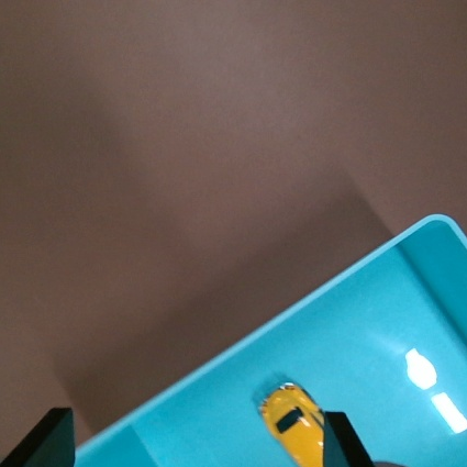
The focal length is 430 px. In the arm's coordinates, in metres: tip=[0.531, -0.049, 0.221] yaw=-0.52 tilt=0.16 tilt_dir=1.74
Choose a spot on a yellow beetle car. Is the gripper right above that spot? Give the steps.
Yellow beetle car: at (291, 414)
Spot straight below the gripper: (241, 331)
Gap right in the picture ≈ 0.043 m
Gap up in the picture ≈ -0.064 m
Picture right, in the arm's axes = (cos(yaw), sin(yaw)) = (cos(-0.52), sin(-0.52)) = (0.868, -0.497)
Picture up, in the arm's axes = (-sin(yaw), cos(yaw)) = (0.497, 0.868)
Move = gap right × picture right + gap up × picture up = 0.043 × (0.868, -0.497) + (-0.064) × (0.497, 0.868) = (0.006, -0.077) m
New position = tip + move = (0.531, -0.049) + (0.006, -0.077) = (0.537, -0.126) m
Length of the move = √(0.006² + (-0.077)²) = 0.077 m
Lined up (within 0.02 m)? 0.077 ≥ 0.02, so no
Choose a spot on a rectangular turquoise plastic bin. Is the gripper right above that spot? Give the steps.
Rectangular turquoise plastic bin: at (414, 345)
Spot straight below the gripper: (241, 331)
Gap right in the picture ≈ 0.153 m
Gap up in the picture ≈ -0.013 m
Picture right, in the arm's axes = (cos(yaw), sin(yaw)) = (cos(-0.52), sin(-0.52)) = (0.868, -0.497)
Picture up, in the arm's axes = (-sin(yaw), cos(yaw)) = (0.497, 0.868)
Move = gap right × picture right + gap up × picture up = 0.153 × (0.868, -0.497) + (-0.013) × (0.497, 0.868) = (0.126, -0.087) m
New position = tip + move = (0.531, -0.049) + (0.126, -0.087) = (0.657, -0.136) m
Length of the move = √(0.126² + (-0.087)²) = 0.153 m
Lined up (within 0.02 m)? 0.153 ≥ 0.02, so no
